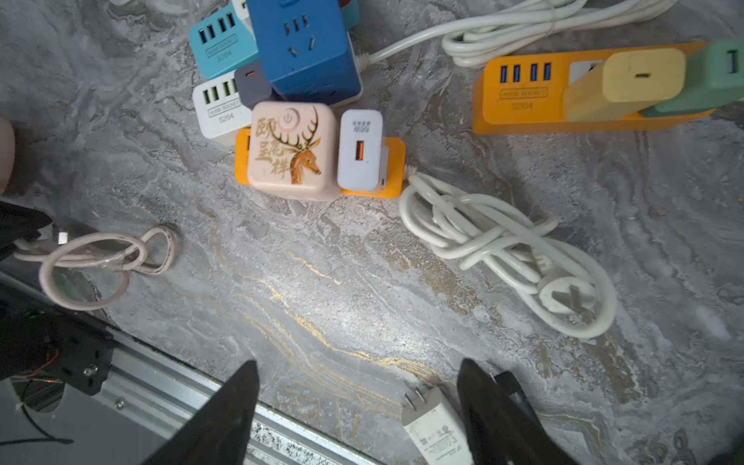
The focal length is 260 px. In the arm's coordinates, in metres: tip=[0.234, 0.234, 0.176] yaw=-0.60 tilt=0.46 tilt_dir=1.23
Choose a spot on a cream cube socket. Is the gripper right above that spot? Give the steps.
Cream cube socket: at (293, 146)
Where the gripper would land: (384, 279)
Offset right in the picture ~ -0.058 m
Offset up in the picture ~ 0.100 m
Picture right, in the arm's axes = (cos(yaw), sin(yaw)) = (cos(-0.60), sin(-0.60)) = (0.825, -0.565)
Picture up, in the arm's axes = (-sin(yaw), cos(yaw)) = (0.565, 0.825)
Move = offset right * picture right + offset up * picture up = -0.058 * (0.825, -0.565) + 0.100 * (0.565, 0.825) = (0.009, 0.115) m
Target = tip + move = (0.234, 0.234) + (0.009, 0.115) = (0.243, 0.349) m
Distance to move = sqrt(0.009**2 + 0.115**2) = 0.115 m
Lined up (within 0.02 m)? 0.115 >= 0.02, so no
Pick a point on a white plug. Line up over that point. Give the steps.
White plug: at (362, 150)
Where the gripper would land: (384, 279)
Offset right in the picture ~ -0.011 m
Offset up in the picture ~ 0.098 m
Picture right, in the arm's axes = (cos(yaw), sin(yaw)) = (cos(-0.60), sin(-0.60)) = (0.825, -0.565)
Picture up, in the arm's axes = (-sin(yaw), cos(yaw)) = (0.565, 0.825)
Move = offset right * picture right + offset up * picture up = -0.011 * (0.825, -0.565) + 0.098 * (0.565, 0.825) = (0.046, 0.087) m
Target = tip + move = (0.234, 0.234) + (0.046, 0.087) = (0.280, 0.321) m
Distance to move = sqrt(0.046**2 + 0.087**2) = 0.098 m
Lined up before the move (within 0.02 m)? 0.098 >= 0.02, so no
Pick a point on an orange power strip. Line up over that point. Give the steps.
Orange power strip: at (523, 83)
Where the gripper would land: (384, 279)
Offset right in the picture ~ 0.110 m
Offset up in the picture ~ 0.156 m
Picture right, in the arm's axes = (cos(yaw), sin(yaw)) = (cos(-0.60), sin(-0.60)) = (0.825, -0.565)
Picture up, in the arm's axes = (-sin(yaw), cos(yaw)) = (0.565, 0.825)
Move = offset right * picture right + offset up * picture up = 0.110 * (0.825, -0.565) + 0.156 * (0.565, 0.825) = (0.179, 0.067) m
Target = tip + move = (0.234, 0.234) + (0.179, 0.067) = (0.413, 0.301) m
Distance to move = sqrt(0.179**2 + 0.067**2) = 0.191 m
Lined up before the move (within 0.02 m)? 0.191 >= 0.02, so no
